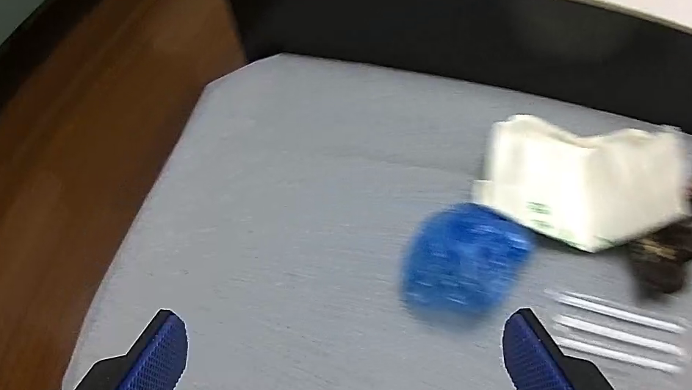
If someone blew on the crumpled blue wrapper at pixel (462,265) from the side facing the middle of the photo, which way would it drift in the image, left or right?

right

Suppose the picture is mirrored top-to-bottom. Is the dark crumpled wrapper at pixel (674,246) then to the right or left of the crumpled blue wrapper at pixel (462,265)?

right

